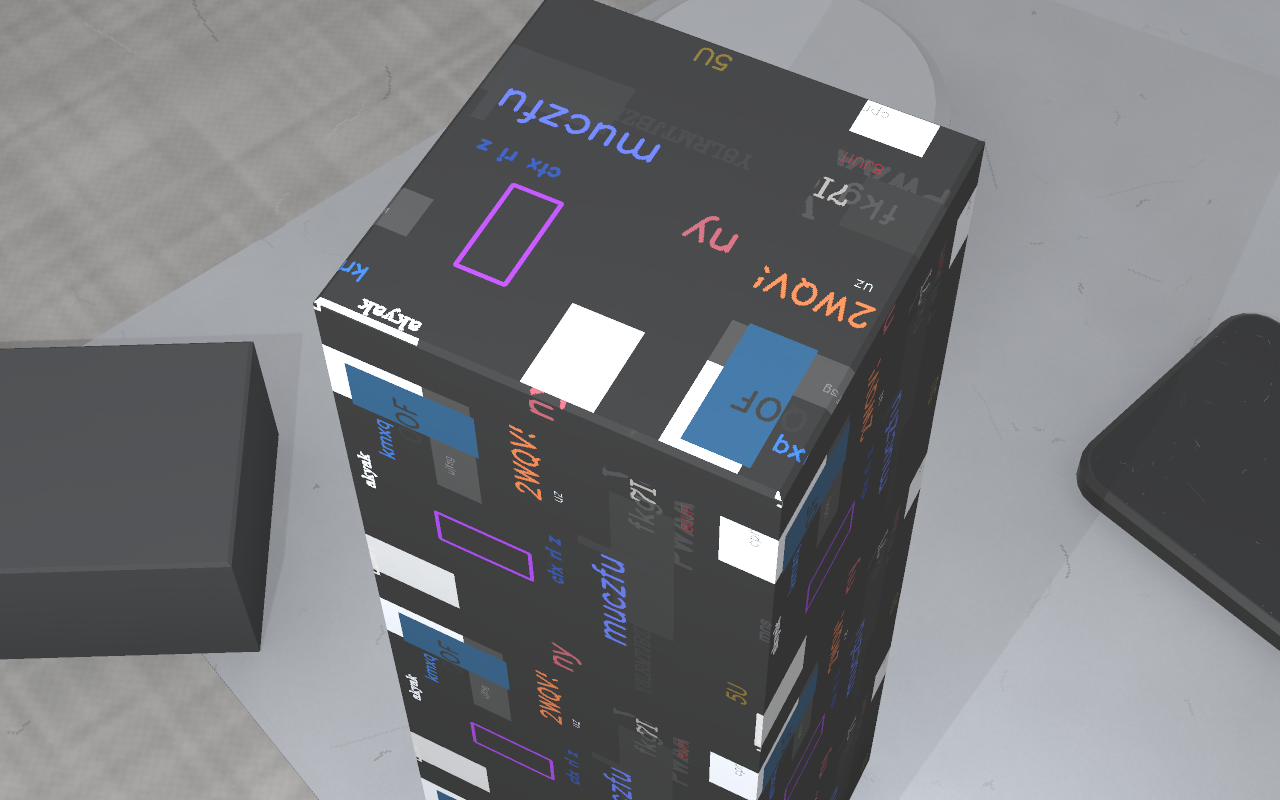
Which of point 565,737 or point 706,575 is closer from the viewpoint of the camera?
point 706,575

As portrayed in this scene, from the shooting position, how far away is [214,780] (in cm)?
44.0

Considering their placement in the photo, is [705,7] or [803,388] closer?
[803,388]

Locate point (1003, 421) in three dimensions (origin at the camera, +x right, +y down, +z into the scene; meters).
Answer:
(0.086, 0.005, 0.490)

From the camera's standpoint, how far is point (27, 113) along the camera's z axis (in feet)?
1.81

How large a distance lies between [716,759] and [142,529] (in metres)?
0.17

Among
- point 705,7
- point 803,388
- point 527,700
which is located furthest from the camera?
point 705,7

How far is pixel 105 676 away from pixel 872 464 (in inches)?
8.80

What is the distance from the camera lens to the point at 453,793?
38.2 centimetres

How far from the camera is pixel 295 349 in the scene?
1.655ft

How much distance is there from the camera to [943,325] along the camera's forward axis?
1.010 ft

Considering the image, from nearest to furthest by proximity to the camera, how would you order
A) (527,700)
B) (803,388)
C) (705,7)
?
(803,388)
(527,700)
(705,7)

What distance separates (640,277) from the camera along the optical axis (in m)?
0.27

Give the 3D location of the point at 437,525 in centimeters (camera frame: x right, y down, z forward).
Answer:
(-2.9, 1.8, 29.8)

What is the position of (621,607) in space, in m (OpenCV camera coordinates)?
(-0.003, 0.029, 0.290)

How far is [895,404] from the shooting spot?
0.30 metres

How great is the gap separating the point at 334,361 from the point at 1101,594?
9.50 inches

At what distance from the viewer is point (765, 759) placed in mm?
311

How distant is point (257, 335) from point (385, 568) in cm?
20.0

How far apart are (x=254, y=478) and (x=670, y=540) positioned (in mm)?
207

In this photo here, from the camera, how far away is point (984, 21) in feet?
1.86

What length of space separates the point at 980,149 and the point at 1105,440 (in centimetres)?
21.1

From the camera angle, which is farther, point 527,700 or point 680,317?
point 527,700
